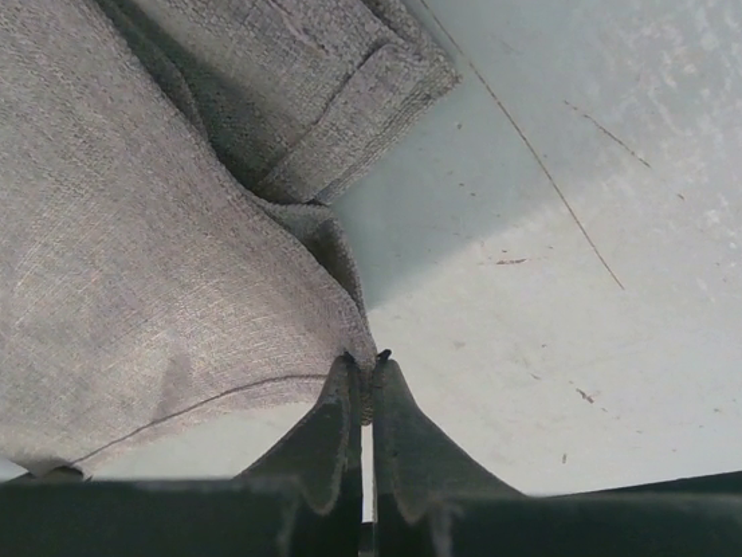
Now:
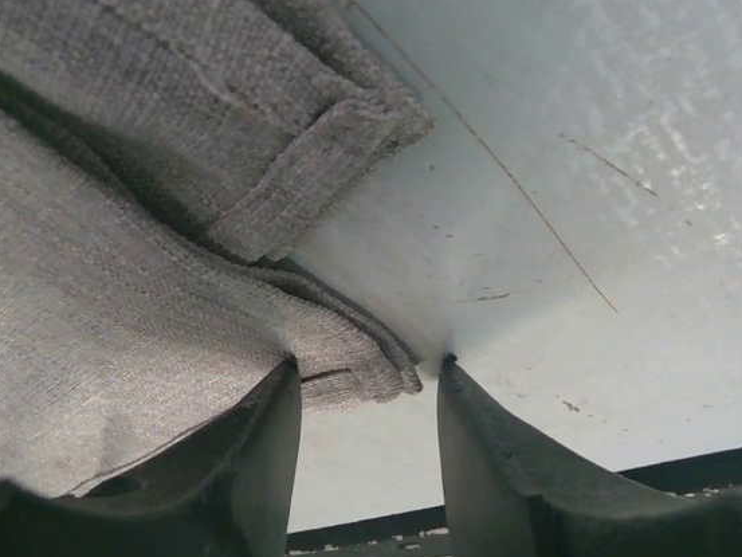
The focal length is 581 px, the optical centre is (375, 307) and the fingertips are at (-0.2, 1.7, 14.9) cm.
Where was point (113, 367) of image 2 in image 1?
[178, 305]
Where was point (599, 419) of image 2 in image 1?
[612, 415]
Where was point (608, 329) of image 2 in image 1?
[616, 307]
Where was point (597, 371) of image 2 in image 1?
[608, 355]
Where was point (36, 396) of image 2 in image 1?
[115, 324]
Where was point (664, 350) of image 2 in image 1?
[670, 338]
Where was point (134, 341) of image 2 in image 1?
[197, 281]
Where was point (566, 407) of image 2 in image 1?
[580, 396]
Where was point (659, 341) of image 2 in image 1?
[664, 326]
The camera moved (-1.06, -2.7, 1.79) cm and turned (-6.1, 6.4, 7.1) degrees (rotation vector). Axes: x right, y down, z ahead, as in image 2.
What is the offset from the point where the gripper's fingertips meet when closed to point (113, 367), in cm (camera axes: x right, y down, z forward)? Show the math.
In image 1: (178, 305)
Lens distortion: small
Without the rotation = (178, 305) rotated by (6.1, -6.4, -7.1) degrees = (99, 271)
Disparity in y = 271 − 367 = -96 px
Pixels from centre = 271 − 307 = -36 px
Depth = (focal length × move down − pixels from centre × move ahead) ÷ disparity = (581 × (-2.7) − (-36) × 1.79) ÷ (-96) = (-1568.7 − (-64.44)) ÷ (-96) = -1504.26 ÷ (-96) = 15.7 cm
Right of the camera = (x − centre x) × depth ÷ focal length = (113 − 375) × 15.7 ÷ 581 = -7.1 cm
Down from the camera = (y − centre y) × depth ÷ focal length = (367 − 307) × 15.7 ÷ 581 = 1.6 cm
Offset = (right, down, depth) − fingertips = (-7.1, 1.6, 15.7) − (-0.2, 1.7, 14.9) = (-6.9, -0.1, 0.8) cm
Between the fingers? no
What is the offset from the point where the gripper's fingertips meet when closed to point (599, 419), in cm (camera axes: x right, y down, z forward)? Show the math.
In image 1: (612, 415)
Lens distortion: small
Without the rotation = (612, 415) rotated by (6.1, -6.4, -7.1) degrees = (544, 325)
Disparity in y = 325 − 419 = -94 px
Pixels from centre = 325 − 307 = 18 px
Depth = (focal length × move down − pixels from centre × move ahead) ÷ disparity = (581 × (-2.7) − 18 × 1.79) ÷ (-94) = (-1568.7 − 32.22) ÷ (-94) = -1600.92 ÷ (-94) = 17.0 cm
Right of the camera = (x − centre x) × depth ÷ focal length = (599 − 375) × 17.0 ÷ 581 = 6.6 cm
Down from the camera = (y − centre y) × depth ÷ focal length = (419 − 307) × 17.0 ÷ 581 = 3.3 cm
Offset = (right, down, depth) − fingertips = (6.6, 3.3, 17.0) − (-0.2, 1.7, 14.9) = (6.8, 1.6, 2.1) cm
Between the fingers? no
